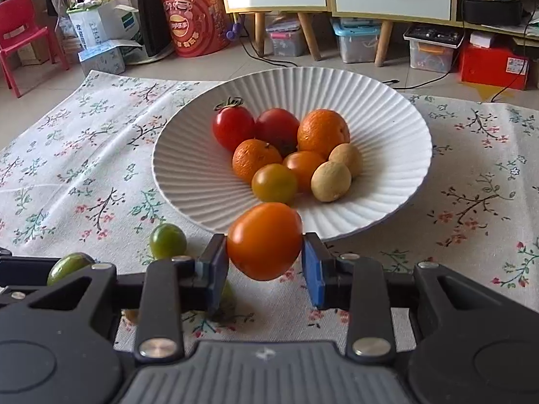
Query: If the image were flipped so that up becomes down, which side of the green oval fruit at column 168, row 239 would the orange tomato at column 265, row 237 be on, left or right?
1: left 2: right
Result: 2
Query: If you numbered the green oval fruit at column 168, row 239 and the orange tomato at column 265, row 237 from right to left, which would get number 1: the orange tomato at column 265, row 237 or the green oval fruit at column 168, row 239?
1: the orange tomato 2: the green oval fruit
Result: 1
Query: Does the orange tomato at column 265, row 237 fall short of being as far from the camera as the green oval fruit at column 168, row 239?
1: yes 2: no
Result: 1
